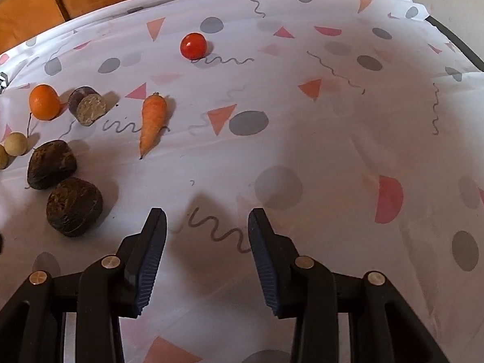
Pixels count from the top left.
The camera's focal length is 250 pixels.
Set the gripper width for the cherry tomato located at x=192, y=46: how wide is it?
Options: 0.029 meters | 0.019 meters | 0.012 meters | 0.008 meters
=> 0.029 meters
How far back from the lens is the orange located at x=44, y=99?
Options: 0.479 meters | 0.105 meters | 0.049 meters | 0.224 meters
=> 0.224 meters
